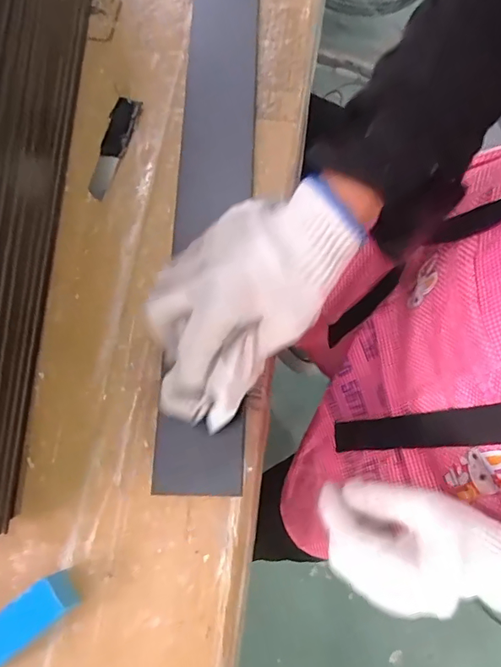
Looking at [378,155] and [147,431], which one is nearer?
[378,155]

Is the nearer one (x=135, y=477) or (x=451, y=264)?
(x=135, y=477)

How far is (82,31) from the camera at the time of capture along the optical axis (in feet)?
1.584

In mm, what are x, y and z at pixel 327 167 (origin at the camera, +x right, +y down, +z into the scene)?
(50, -102, 305)

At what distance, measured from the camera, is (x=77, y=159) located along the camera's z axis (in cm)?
43.5

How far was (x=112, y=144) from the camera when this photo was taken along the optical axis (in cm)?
43.3

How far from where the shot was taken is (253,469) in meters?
0.338

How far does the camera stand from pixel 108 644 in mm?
303

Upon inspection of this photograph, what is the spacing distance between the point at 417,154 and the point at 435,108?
26 millimetres

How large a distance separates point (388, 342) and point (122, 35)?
392 mm

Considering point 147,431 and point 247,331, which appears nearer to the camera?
point 247,331

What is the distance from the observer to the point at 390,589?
0.322 metres

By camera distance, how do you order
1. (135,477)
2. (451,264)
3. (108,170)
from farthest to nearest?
1. (108,170)
2. (451,264)
3. (135,477)

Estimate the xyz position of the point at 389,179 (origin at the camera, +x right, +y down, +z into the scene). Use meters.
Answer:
(0.089, -0.094, 0.303)

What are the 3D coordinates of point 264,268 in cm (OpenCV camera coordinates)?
(1.0, -3.7, 29.5)

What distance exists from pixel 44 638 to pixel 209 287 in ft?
0.819

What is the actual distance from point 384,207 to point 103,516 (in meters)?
0.280

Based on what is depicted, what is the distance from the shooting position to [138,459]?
1.117 feet

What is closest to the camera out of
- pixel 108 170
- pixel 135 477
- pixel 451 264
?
pixel 135 477

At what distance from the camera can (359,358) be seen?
0.507 meters

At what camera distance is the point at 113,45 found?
484 mm

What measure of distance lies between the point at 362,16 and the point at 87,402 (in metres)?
1.579

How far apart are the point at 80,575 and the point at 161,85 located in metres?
0.414
